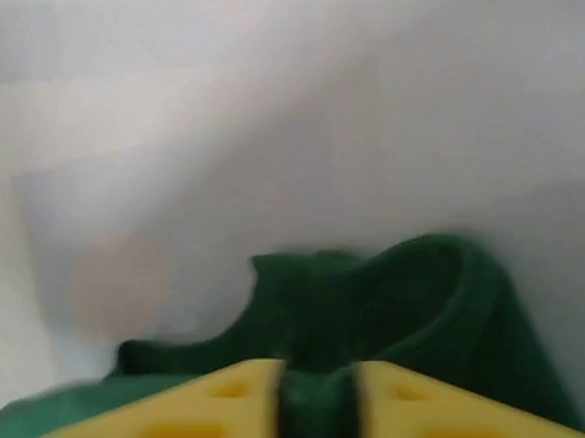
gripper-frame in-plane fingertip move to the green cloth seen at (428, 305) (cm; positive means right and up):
(3.1, -3.4)
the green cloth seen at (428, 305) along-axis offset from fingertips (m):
0.063
